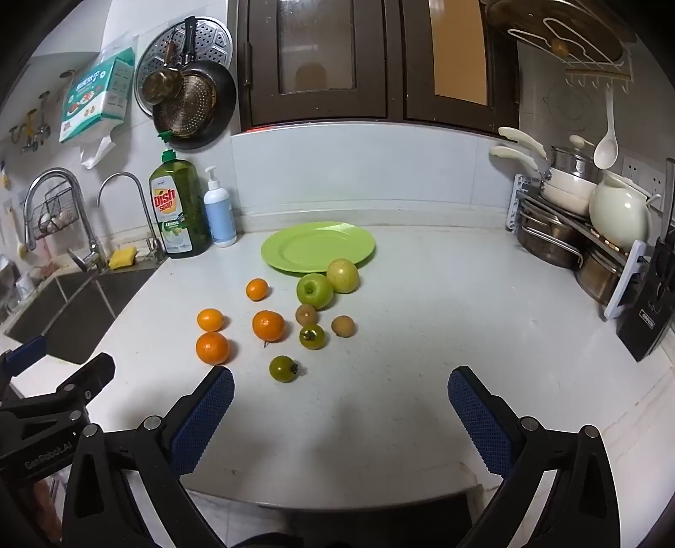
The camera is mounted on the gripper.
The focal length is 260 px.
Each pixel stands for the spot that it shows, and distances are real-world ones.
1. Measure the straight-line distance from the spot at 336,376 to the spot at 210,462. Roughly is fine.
approximately 165 mm
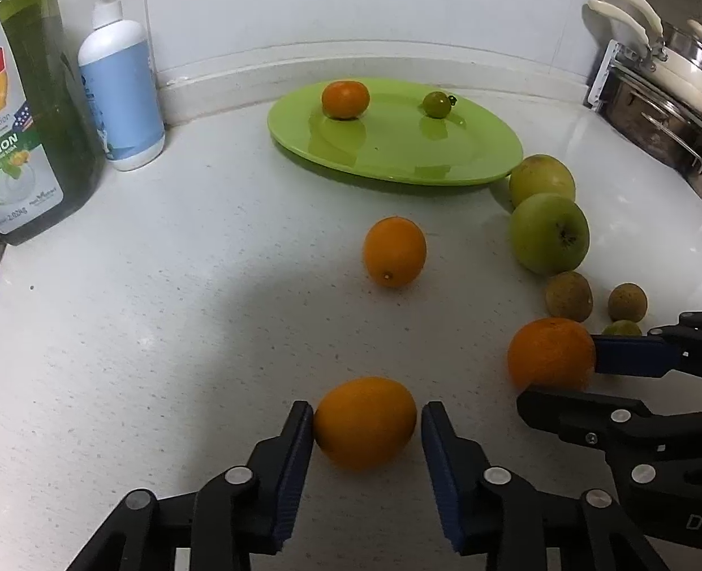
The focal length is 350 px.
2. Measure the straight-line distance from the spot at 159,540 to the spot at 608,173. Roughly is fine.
approximately 480 mm
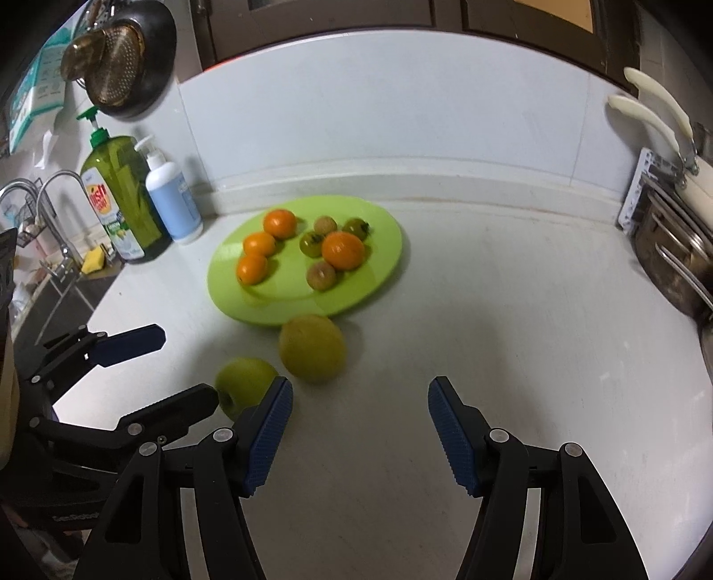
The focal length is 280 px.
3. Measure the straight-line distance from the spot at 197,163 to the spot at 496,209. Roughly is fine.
approximately 479 mm
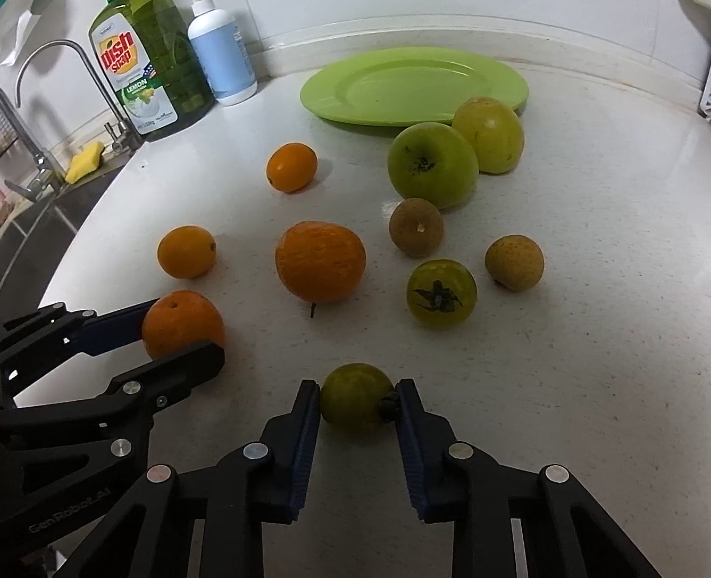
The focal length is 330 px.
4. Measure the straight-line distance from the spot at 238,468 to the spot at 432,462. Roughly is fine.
approximately 48 mm
